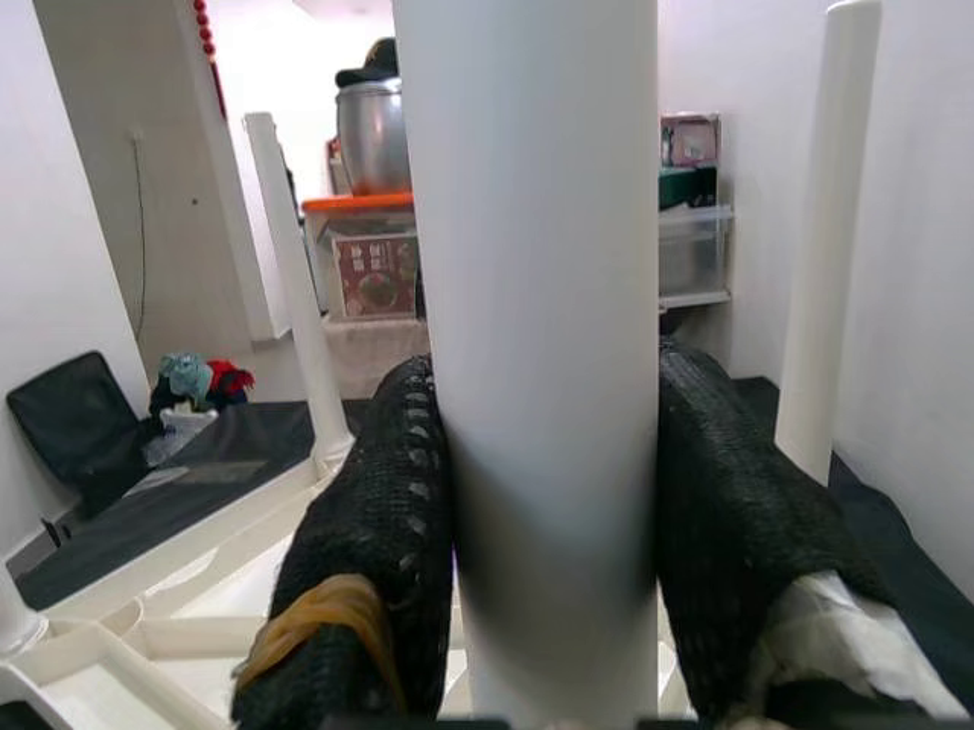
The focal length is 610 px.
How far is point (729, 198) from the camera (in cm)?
94.4
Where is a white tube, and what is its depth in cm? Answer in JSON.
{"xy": [528, 98], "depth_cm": 6.3}
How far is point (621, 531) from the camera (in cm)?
7.6
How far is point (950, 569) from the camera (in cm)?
51.3
